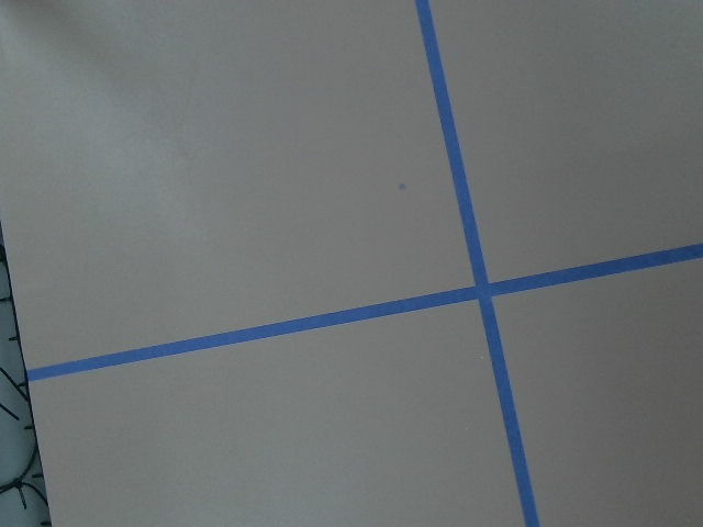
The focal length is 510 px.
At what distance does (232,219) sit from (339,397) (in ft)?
0.547

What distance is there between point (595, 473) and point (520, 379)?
3.30 inches

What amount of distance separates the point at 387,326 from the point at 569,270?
0.457 ft

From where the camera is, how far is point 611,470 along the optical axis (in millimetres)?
362

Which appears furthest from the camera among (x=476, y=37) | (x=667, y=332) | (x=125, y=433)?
(x=125, y=433)

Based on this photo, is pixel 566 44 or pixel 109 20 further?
pixel 109 20

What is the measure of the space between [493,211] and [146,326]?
294 mm

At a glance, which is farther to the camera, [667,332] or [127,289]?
[127,289]

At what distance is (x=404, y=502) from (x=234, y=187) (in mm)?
279

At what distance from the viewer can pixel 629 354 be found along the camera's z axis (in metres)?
0.362

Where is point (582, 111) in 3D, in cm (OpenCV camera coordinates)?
(16.8, -11.2, 37.1)

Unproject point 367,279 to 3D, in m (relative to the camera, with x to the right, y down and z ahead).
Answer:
(0.012, 0.011, 0.394)

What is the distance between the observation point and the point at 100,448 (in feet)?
1.403

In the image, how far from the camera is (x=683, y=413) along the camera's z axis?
1.165ft

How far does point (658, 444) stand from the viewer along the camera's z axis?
1.172 feet

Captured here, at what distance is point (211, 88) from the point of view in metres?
0.419

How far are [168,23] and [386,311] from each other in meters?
0.301

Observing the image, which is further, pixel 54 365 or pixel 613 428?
pixel 54 365

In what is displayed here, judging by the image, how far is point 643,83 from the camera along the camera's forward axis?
36.5 centimetres

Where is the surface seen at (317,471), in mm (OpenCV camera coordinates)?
(-26, 160, 397)

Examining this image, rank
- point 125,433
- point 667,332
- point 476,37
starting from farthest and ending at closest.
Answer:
point 125,433 → point 476,37 → point 667,332

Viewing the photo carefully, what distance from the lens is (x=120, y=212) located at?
0.430 meters

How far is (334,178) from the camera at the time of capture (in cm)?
40.0
